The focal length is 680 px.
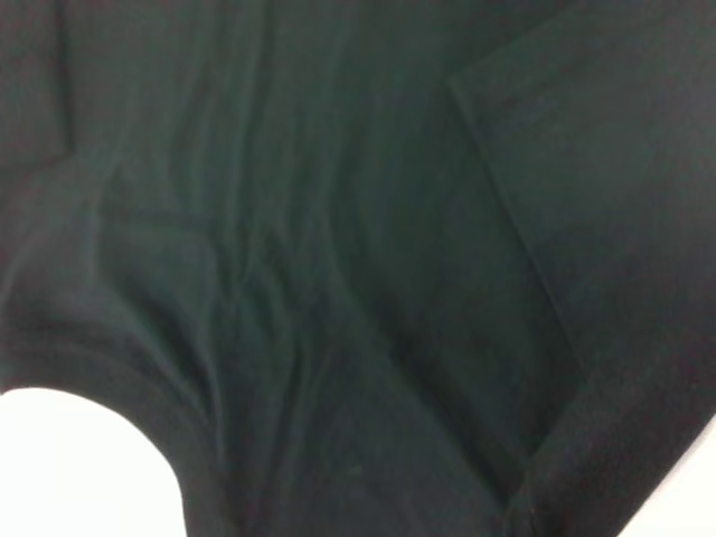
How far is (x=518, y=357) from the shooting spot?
0.734 ft

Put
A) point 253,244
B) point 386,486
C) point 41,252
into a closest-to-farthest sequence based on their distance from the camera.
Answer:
1. point 386,486
2. point 253,244
3. point 41,252

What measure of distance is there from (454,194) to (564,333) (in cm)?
6.5

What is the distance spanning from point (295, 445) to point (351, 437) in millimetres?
24

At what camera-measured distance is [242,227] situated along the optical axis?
29.6cm

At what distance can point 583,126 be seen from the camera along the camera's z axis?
0.753 feet

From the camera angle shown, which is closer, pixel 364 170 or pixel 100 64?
pixel 364 170

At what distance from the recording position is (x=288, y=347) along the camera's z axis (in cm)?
26.9

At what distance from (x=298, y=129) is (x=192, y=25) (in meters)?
0.097

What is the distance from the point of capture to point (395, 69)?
0.273 m

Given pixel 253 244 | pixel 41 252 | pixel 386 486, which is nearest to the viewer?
pixel 386 486

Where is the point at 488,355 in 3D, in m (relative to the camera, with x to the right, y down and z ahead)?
(0.042, 0.029, 0.229)

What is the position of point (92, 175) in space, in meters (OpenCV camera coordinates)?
(-0.142, -0.050, 0.355)

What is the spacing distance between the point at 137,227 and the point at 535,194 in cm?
19.4

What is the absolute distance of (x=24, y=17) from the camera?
16.85 inches

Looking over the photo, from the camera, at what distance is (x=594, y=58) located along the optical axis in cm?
23.2

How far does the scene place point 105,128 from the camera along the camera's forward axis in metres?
0.358

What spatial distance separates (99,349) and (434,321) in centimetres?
17.4

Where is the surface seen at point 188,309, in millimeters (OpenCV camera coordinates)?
(-79, 17, 302)

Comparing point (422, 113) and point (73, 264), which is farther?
point (73, 264)

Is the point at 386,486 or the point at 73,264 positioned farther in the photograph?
the point at 73,264

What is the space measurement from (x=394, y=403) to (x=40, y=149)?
0.870 ft

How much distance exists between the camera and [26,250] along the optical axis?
14.51 inches
